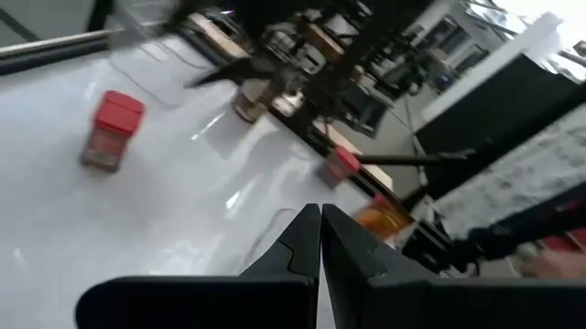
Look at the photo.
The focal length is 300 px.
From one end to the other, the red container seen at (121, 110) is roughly 97 millimetres.
